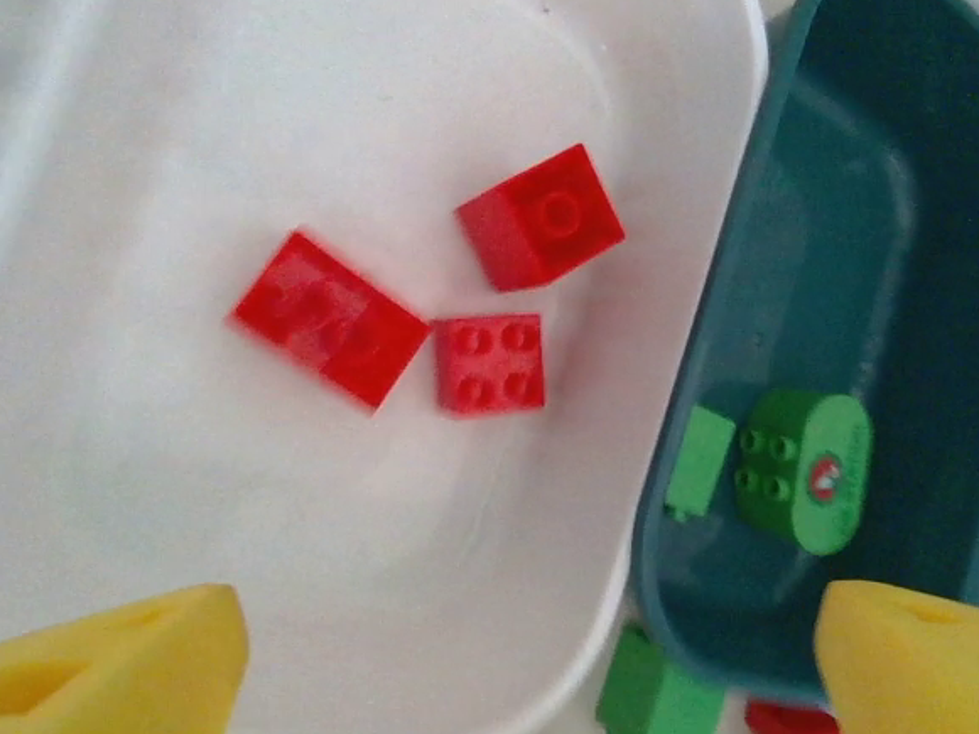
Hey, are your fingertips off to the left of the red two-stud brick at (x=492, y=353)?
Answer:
No
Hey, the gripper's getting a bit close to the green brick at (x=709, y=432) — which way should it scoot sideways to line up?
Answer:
Right
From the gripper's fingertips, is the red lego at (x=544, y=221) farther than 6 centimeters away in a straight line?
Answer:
Yes
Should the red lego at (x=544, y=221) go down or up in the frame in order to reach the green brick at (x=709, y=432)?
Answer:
Down
